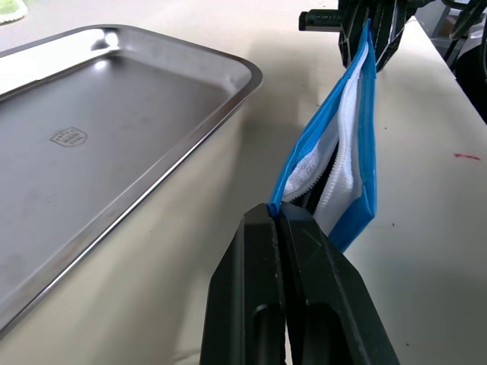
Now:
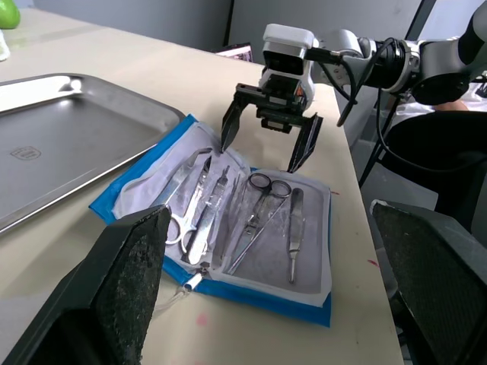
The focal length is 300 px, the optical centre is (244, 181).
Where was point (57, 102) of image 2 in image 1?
[92, 64]
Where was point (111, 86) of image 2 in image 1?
[154, 36]
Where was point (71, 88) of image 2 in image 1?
[107, 44]
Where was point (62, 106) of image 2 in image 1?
[99, 68]
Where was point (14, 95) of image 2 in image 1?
[41, 60]
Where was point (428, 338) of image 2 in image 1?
on the gripper
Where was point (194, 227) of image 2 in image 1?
hidden
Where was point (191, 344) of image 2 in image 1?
out of view
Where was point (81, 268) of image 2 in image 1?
on the gripper
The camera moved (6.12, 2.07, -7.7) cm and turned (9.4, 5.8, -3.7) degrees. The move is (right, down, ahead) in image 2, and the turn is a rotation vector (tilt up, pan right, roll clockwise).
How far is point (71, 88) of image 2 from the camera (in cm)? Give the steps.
Match in image 1: (107, 44)
Lens distortion: small
Without the rotation = (107, 44) rotated by (-9.4, -5.8, 3.7) degrees = (86, 85)
Shift in x = 86 - 71 = 15 px
Pixels from centre = 86 - 244 = -158 px
Depth = (focal length × move right - pixels from centre × move ahead) / shift = (300 × 6.12 - (-158) × (-7.7)) / 15 = (1836 - 1216.6) / 15 = 619.4 / 15 = 41.3 cm
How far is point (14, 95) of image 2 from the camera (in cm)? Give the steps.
Match in image 1: (41, 60)
Lens distortion: small
Without the rotation = (41, 60) rotated by (-9.4, -5.8, 3.7) degrees = (14, 94)
Shift in y = 94 - 95 = -1 px, too small to triangulate
Depth by eye ≈ 34.7 cm
